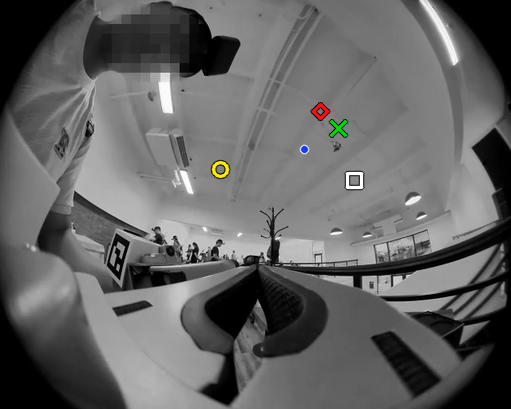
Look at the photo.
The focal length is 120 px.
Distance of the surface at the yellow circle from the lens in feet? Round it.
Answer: Around 14 ft
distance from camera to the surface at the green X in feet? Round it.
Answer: Around 9 ft
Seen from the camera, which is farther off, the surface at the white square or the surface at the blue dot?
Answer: The surface at the white square
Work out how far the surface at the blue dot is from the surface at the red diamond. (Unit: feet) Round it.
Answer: Around 4 ft
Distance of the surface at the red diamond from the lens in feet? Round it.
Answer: Around 8 ft
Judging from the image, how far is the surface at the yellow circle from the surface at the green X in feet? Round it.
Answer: Around 14 ft
